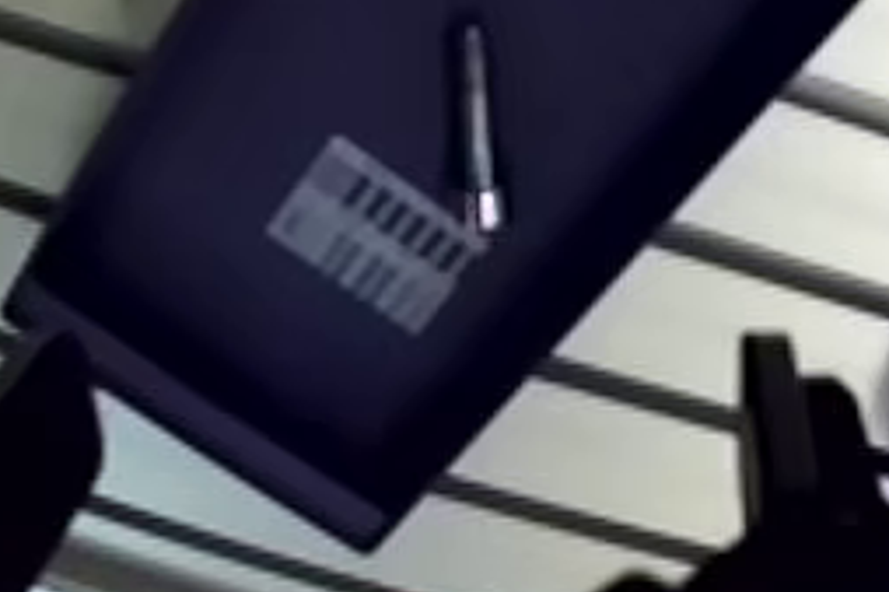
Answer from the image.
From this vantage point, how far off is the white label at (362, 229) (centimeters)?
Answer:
35.1
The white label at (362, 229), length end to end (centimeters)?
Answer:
4.9
